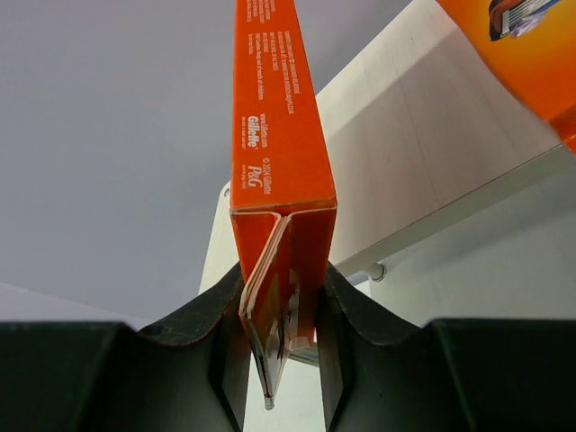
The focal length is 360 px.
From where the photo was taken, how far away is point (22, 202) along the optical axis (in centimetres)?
54.1

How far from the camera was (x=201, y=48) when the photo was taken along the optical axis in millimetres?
347

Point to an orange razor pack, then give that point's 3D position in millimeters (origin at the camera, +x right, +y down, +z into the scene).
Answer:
(279, 171), at (-2, -11, 87)

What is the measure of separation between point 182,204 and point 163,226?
0.073 meters

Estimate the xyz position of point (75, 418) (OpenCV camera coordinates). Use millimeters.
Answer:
(-18, 18, 30)

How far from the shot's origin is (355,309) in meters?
0.087

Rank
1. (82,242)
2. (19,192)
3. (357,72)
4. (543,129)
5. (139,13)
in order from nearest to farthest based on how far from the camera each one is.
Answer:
1. (543,129)
2. (357,72)
3. (139,13)
4. (19,192)
5. (82,242)

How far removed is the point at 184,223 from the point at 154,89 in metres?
0.243

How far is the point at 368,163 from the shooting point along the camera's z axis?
0.752 feet

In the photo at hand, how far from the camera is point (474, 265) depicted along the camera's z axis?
1.453 ft

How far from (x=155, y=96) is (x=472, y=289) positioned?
438mm

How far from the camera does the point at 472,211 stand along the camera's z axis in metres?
0.168

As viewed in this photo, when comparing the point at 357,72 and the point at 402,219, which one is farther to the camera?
the point at 357,72

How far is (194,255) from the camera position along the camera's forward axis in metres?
0.649

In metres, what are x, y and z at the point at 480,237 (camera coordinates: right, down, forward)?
(0.251, 0.029, 0.454)

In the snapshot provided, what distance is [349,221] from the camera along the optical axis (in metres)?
0.219

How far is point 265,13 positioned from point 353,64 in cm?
19.3

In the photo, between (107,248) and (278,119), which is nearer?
(278,119)
